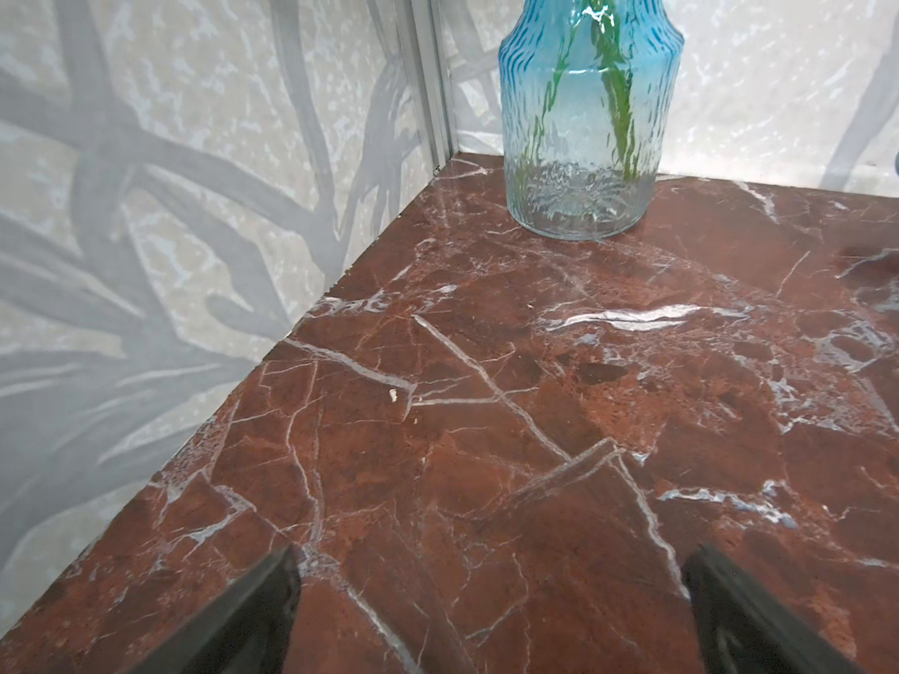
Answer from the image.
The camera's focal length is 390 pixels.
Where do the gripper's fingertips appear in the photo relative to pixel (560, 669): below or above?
above
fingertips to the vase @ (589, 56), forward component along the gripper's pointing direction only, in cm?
~23.5 cm
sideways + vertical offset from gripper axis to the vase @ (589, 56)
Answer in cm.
right by 6.1 cm, up by 13.0 cm
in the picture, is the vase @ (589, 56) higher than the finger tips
yes
